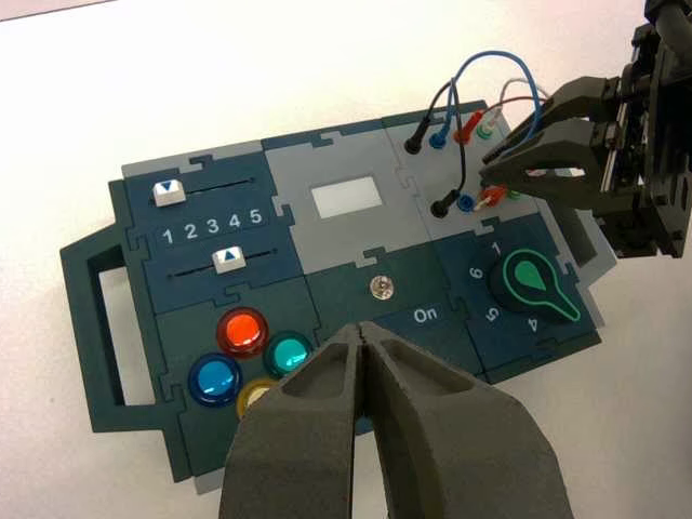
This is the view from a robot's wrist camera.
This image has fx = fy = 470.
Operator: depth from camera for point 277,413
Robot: 0.08m
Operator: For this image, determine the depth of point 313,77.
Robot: 0.46m
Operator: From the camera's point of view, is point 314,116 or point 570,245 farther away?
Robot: point 314,116
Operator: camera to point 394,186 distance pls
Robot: 0.36m
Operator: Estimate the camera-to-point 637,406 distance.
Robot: 0.42m
